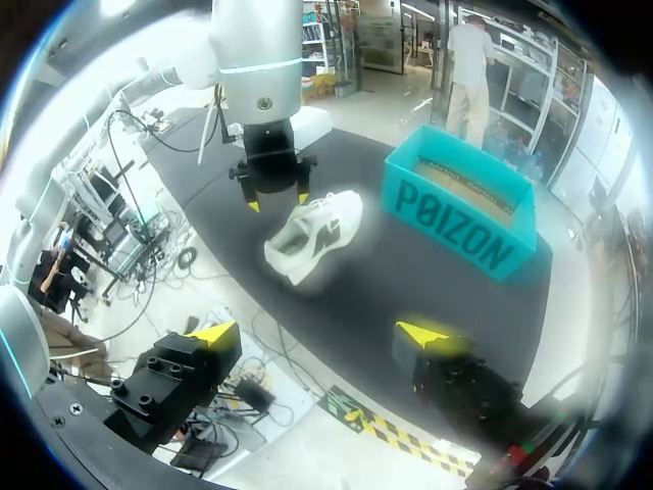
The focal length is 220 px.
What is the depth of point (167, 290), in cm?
138.7
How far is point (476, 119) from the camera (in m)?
1.592
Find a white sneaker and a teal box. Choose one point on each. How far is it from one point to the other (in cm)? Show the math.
White sneaker: at (320, 227), depth ≈ 44.9 cm
Teal box: at (497, 245), depth ≈ 35.1 cm
Gap in the image plane ≈ 38.7 cm
Depth gap = 44.9 - 35.1 = 9.8 cm
Total distance = sqrt(gap in the image plane^2 + depth gap^2) = sqrt(38.7^2 + 9.8^2) = 39.9 cm
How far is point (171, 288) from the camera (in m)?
1.390
